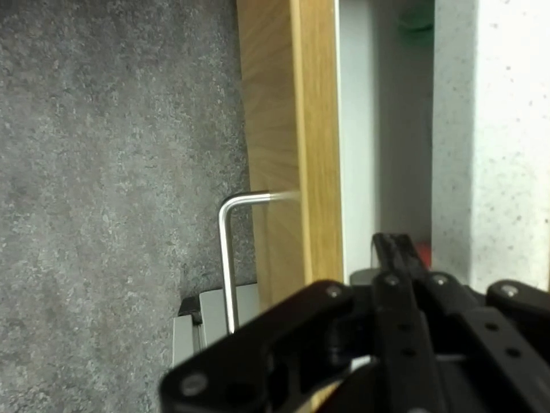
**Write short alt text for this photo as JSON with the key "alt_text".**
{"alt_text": "A black robot gripper beside an open drawer with a wooden front, under a pale speckled counter, with a mottled grey floor on the left."}

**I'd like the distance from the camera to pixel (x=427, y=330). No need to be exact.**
4 in

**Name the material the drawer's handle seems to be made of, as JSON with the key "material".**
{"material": "metal"}

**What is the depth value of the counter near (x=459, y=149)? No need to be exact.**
6 in

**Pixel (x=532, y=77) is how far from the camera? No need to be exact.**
6 in

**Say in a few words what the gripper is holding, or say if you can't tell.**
Nothing clearly visible

